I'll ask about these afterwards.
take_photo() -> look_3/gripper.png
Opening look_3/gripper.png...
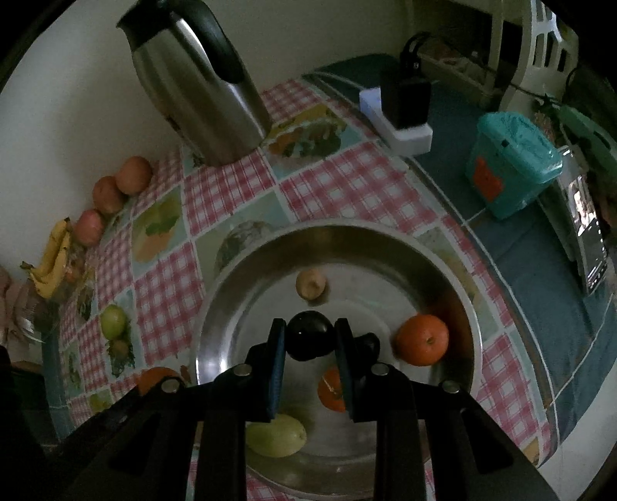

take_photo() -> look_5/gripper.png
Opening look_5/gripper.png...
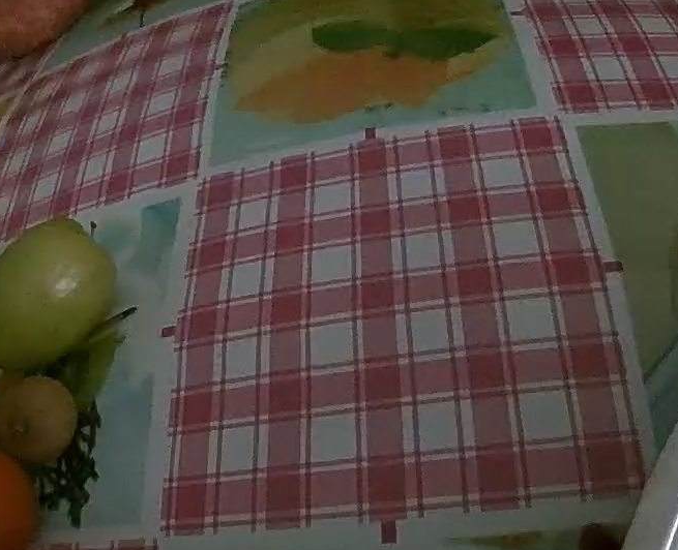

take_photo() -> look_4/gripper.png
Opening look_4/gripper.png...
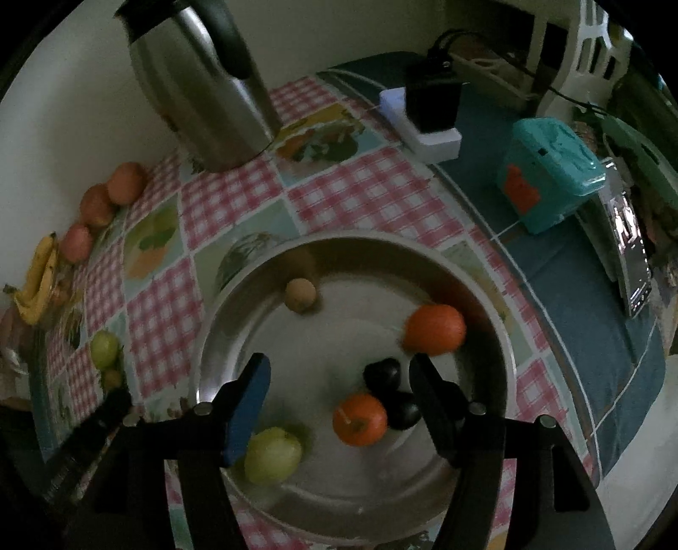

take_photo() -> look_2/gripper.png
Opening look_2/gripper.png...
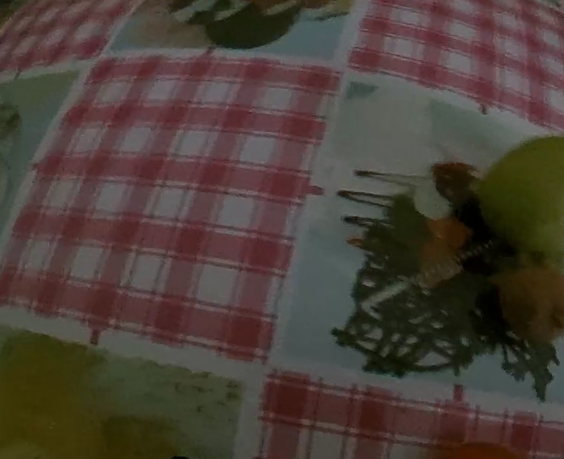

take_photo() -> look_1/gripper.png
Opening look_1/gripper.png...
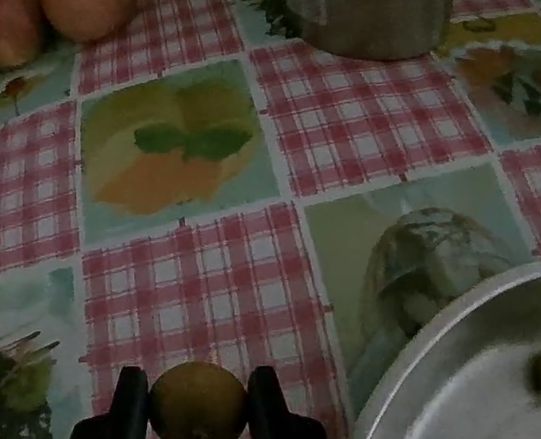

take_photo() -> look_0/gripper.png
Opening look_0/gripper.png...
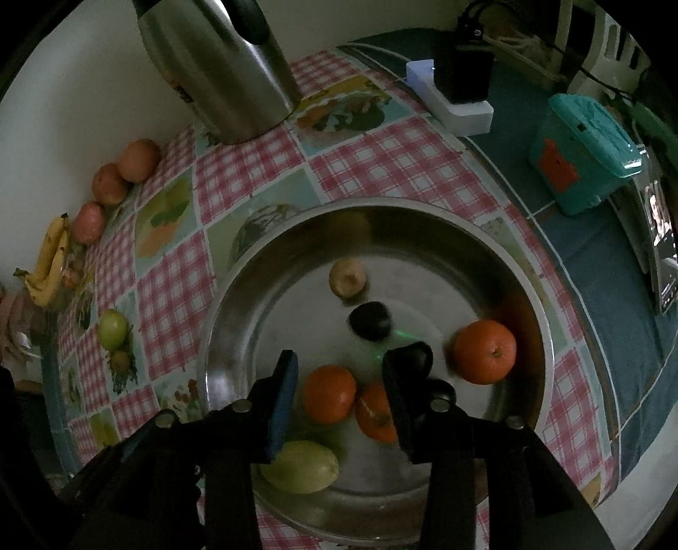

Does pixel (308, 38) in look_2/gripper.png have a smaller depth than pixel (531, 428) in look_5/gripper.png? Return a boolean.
False

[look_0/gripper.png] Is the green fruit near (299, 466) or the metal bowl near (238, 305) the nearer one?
green fruit

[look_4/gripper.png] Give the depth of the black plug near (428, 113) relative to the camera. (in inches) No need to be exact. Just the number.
7

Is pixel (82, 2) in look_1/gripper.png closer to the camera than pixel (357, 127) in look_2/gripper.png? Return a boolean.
False

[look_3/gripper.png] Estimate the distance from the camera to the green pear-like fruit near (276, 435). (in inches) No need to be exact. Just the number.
6

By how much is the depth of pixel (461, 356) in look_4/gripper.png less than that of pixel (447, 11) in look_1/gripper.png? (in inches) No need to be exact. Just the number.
4

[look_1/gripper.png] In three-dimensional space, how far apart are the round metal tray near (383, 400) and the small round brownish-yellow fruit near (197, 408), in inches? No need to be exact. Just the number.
4

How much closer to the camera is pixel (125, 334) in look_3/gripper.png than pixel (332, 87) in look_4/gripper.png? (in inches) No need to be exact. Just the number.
2

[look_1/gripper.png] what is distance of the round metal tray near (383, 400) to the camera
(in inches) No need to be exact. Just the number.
7

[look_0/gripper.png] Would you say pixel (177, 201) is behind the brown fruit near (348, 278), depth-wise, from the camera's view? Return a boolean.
True

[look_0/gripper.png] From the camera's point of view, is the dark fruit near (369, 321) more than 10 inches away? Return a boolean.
False

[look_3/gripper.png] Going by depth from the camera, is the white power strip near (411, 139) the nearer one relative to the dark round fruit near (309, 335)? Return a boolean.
False

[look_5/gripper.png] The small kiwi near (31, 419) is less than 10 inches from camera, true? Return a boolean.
True

